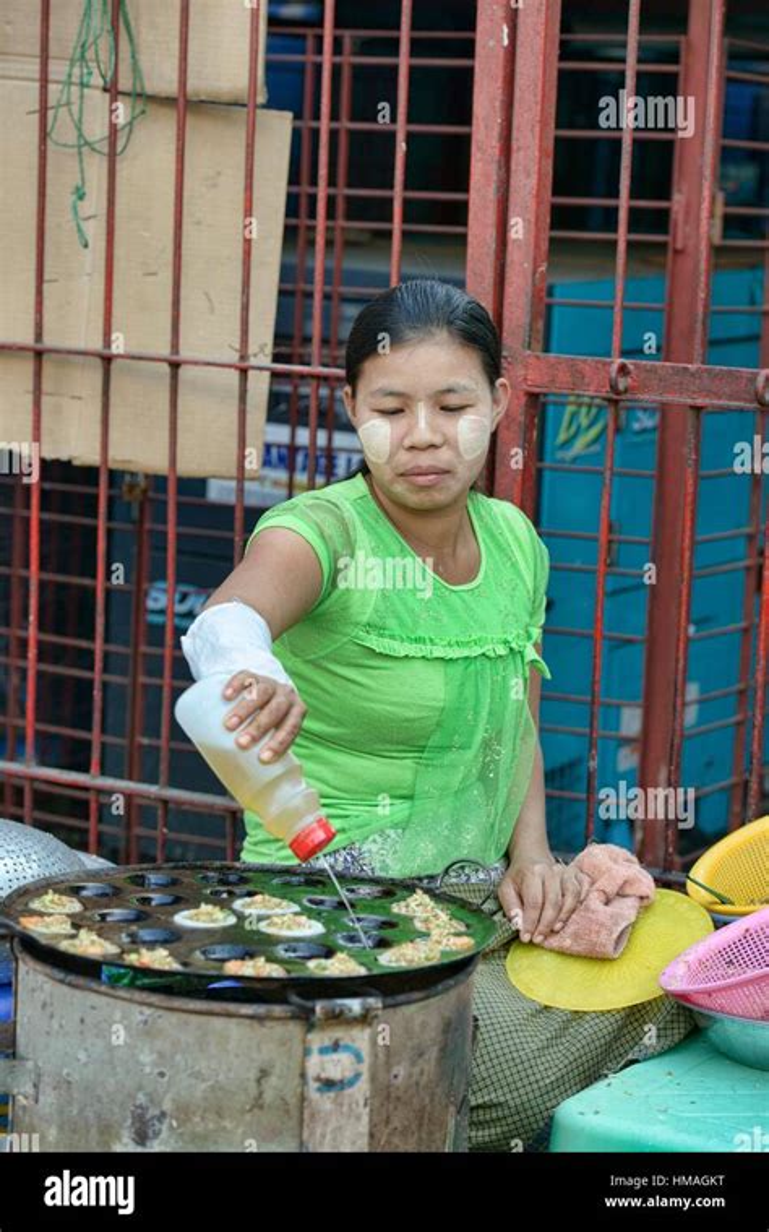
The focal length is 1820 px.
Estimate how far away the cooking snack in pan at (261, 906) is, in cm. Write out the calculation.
Opposite edges: (231, 907), (299, 907)
Real size ~ 9.9 cm
Size in the image = 299 - 231 = 68 px
Distance = focal length * real size / size in the image = 1820 * 9.9 / 68 = 265.0 cm
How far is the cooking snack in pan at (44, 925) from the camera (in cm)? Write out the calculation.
Opposite edges: (20, 926), (72, 925)
Real size ~ 7.0 cm
Size in the image = sqrt((72 - 20)**2 + (926 - 925)**2) = 52 px
Distance = focal length * real size / size in the image = 1820 * 7.0 / 52 = 245.0 cm
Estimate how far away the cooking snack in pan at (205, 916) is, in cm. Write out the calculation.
Opposite edges: (173, 916), (236, 916)
Real size ~ 8.8 cm
Size in the image = 236 - 173 = 63 px
Distance = focal length * real size / size in the image = 1820 * 8.8 / 63 = 254.2 cm
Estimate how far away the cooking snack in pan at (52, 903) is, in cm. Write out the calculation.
Opposite edges: (35, 898), (80, 911)
Real size ~ 6.7 cm
Size in the image = sqrt((80 - 35)**2 + (911 - 898)**2) = 47 px
Distance = focal length * real size / size in the image = 1820 * 6.7 / 47 = 259.4 cm
